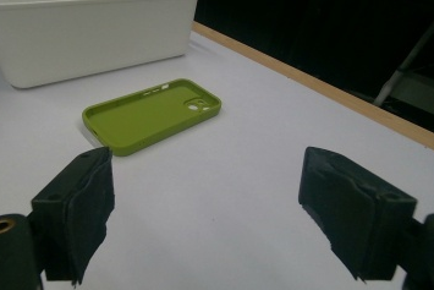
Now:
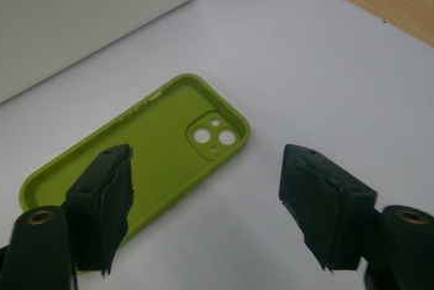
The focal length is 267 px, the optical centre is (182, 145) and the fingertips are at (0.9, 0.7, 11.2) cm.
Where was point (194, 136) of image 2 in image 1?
[188, 107]
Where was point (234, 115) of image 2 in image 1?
[212, 98]
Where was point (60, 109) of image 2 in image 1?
[102, 88]
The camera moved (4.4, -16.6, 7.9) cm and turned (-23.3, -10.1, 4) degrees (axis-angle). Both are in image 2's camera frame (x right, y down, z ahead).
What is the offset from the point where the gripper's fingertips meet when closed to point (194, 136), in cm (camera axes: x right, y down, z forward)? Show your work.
In image 1: (188, 107)
Lens distortion: small
Without the rotation = (188, 107) rotated by (23.3, 10.1, -4) degrees = (234, -23)
Shift in y = -23 - 136 = -159 px
Pixels from centre = -23 - 145 = -168 px
Depth = (focal length * move down - pixels from centre * move ahead) / shift = (267 * (-16.6) - (-168) * 7.9) / (-159) = (-4432.2 - (-1327.2)) / (-159) = -3105 / (-159) = 19.5 cm
Right of the camera = (x - centre x) * depth / focal length = (194 - 182) * 19.5 / 267 = 0.9 cm
Down from the camera = (y - centre y) * depth / focal length = (136 - 145) * 19.5 / 267 = -0.7 cm
From the fingertips = (right, down, depth) - fingertips = (0.9, -0.7, 19.5) - (0.9, 0.7, 11.2) = (0.0, -1.4, 8.3) cm
Is that point where the fingertips would close? no
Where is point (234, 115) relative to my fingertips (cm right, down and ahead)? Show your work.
In image 1: (212, 98)
Lens distortion: small
Without the rotation = (212, 98) rotated by (23.3, 10.1, -4) degrees = (264, -40)
Shift in y = -40 - 115 = -155 px
Pixels from centre = -40 - 145 = -185 px
Depth = (focal length * move down - pixels from centre * move ahead) / shift = (267 * (-16.6) - (-185) * 7.9) / (-155) = (-4432.2 - (-1461.5)) / (-155) = -2970.7 / (-155) = 19.2 cm
Right of the camera = (x - centre x) * depth / focal length = (234 - 182) * 19.2 / 267 = 3.7 cm
Down from the camera = (y - centre y) * depth / focal length = (115 - 145) * 19.2 / 267 = -2.2 cm
From the fingertips = (right, down, depth) - fingertips = (3.7, -2.2, 19.2) - (0.9, 0.7, 11.2) = (2.8, -2.9, 8.0) cm
Is that point where the fingertips would close? no
